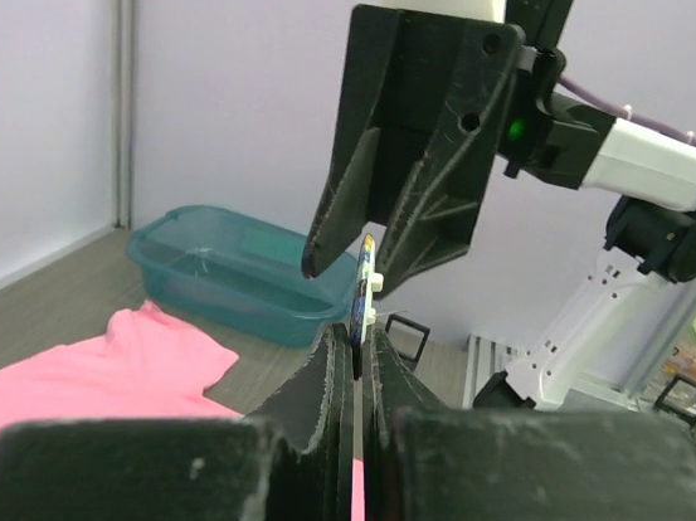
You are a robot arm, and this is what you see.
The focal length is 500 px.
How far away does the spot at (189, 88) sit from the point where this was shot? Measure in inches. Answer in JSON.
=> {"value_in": 34.5}
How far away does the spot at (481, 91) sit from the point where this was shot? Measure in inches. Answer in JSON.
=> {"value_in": 7.9}
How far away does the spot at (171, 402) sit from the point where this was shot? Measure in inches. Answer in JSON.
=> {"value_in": 24.5}
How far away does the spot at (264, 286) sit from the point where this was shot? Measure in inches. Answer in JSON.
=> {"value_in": 35.8}
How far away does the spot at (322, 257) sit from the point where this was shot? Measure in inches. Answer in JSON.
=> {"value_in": 7.8}
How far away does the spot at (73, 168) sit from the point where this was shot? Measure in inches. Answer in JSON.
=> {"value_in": 33.9}
